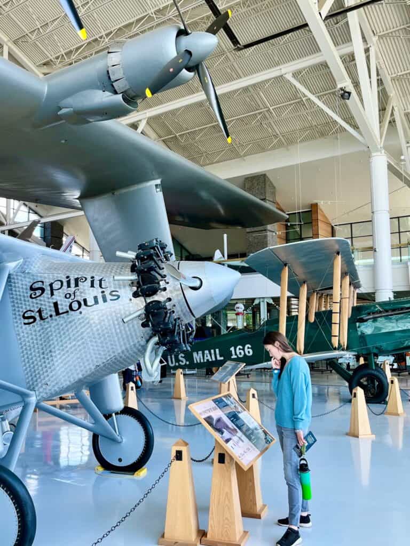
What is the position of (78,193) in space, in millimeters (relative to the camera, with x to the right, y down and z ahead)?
(-2015, -1268, 7258)

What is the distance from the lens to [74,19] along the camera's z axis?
3.79 metres

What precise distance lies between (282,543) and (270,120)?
16386 millimetres

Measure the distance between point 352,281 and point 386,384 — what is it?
221 centimetres

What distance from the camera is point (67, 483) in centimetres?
454

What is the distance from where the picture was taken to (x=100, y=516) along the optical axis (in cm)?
366

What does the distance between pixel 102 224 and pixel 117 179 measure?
0.82 m

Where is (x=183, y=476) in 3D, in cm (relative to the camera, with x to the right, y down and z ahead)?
(-15, 143, 321)

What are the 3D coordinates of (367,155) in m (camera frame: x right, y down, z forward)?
(6.05, -4.39, 17.05)

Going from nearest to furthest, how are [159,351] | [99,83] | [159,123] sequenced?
[159,351] < [99,83] < [159,123]

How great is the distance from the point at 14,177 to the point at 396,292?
44.7 feet

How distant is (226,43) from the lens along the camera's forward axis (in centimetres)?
1452

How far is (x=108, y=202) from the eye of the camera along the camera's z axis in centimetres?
729

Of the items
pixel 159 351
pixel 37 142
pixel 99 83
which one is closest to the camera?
pixel 159 351

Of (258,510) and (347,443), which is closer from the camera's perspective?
(258,510)

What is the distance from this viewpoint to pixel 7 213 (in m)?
24.9

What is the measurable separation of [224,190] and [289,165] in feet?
36.5

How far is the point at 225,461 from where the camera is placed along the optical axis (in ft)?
10.4

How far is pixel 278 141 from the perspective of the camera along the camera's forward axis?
18453 millimetres

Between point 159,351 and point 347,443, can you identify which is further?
point 347,443

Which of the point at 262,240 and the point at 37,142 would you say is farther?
the point at 262,240

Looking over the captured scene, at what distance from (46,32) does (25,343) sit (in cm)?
1448

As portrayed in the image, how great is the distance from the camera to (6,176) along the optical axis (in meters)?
6.53
